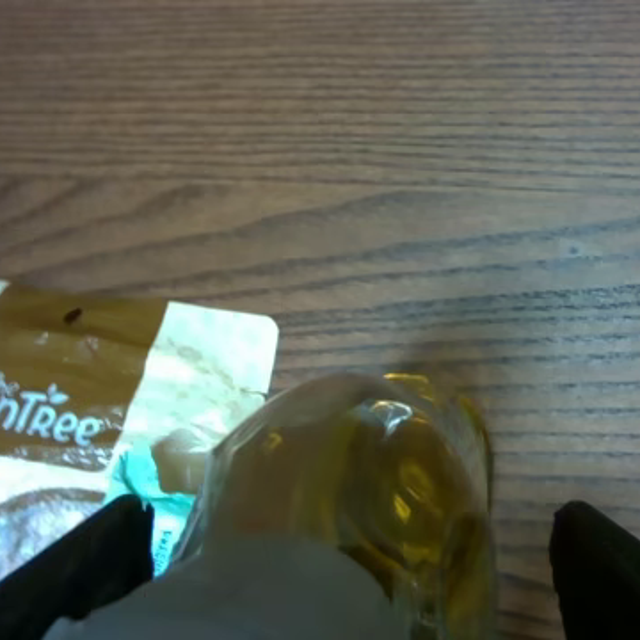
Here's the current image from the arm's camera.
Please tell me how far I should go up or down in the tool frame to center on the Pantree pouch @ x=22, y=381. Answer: 3.2 cm down
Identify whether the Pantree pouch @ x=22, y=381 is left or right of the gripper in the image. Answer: Left
